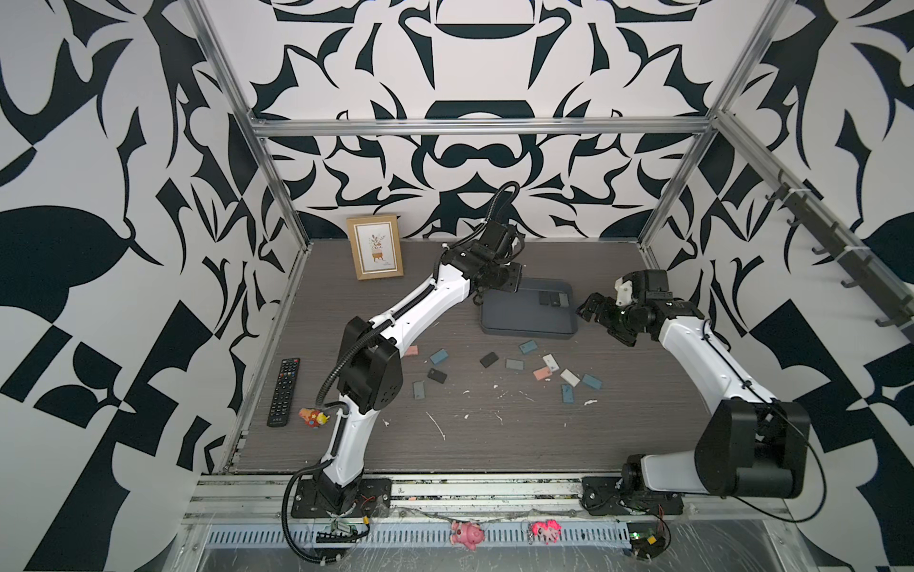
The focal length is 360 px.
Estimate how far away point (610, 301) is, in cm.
78.9
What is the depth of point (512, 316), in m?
1.017
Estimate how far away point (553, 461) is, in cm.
80.7
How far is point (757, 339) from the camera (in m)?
0.817
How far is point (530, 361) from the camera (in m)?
0.950
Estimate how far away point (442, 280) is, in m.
0.601
